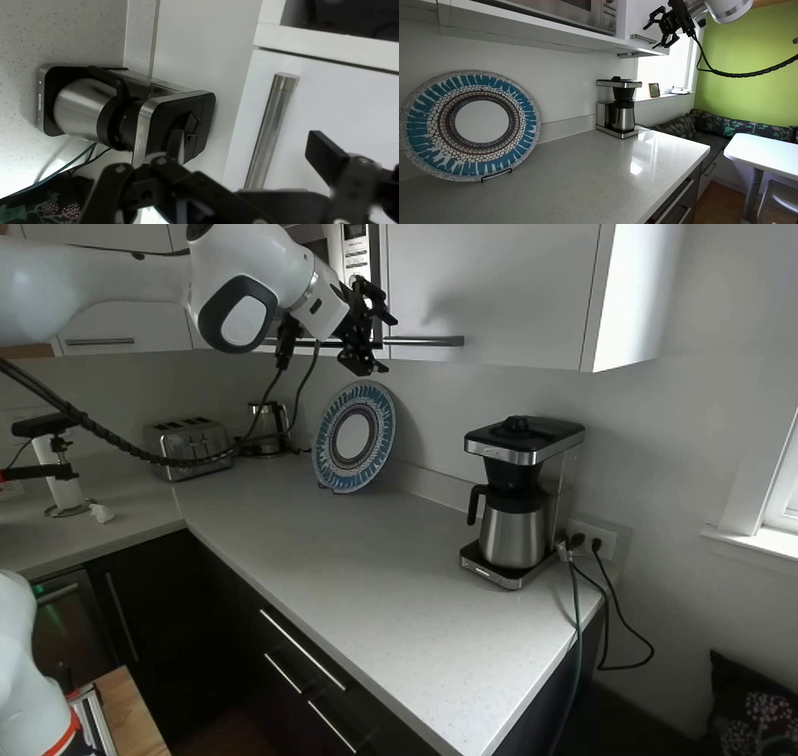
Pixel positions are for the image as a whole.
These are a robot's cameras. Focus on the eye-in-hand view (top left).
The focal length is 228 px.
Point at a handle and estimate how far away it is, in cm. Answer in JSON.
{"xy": [267, 134], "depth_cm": 18.7}
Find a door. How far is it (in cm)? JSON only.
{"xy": [336, 102], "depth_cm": 18.3}
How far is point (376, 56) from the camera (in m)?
0.167
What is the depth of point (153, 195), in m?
0.114
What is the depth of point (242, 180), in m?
0.232
